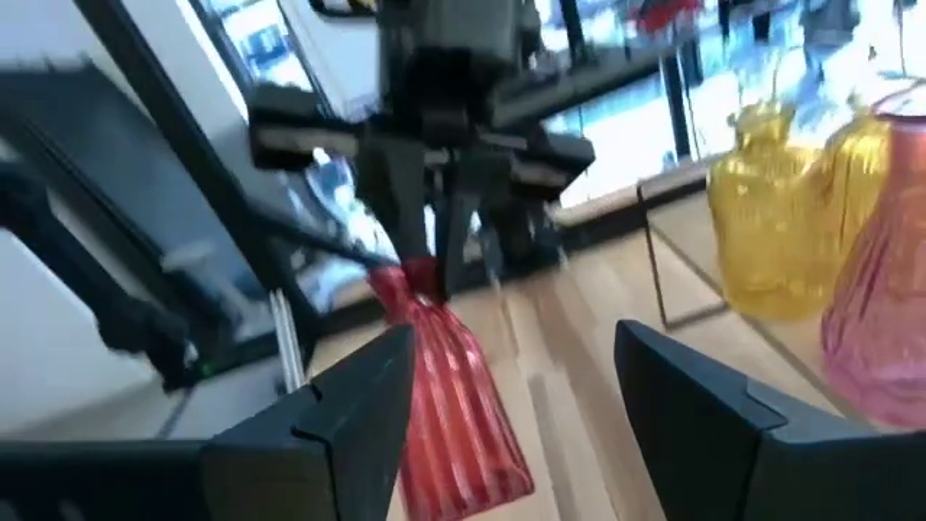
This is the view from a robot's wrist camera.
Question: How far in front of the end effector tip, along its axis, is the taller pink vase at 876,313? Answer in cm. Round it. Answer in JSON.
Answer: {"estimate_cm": 9}

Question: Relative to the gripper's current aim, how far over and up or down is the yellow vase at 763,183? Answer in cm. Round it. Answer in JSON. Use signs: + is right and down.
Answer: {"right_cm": 15, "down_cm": 0}

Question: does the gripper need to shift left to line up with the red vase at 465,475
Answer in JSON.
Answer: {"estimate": true}

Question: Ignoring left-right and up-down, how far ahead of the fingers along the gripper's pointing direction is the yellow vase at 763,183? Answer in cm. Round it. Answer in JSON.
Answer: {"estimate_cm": 17}

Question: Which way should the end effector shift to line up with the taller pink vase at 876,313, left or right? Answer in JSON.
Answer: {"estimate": "right"}

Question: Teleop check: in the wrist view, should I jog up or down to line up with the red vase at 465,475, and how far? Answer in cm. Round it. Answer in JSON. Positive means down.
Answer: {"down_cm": 8}

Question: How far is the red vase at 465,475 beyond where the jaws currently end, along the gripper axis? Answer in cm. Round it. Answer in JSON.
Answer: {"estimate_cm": 4}

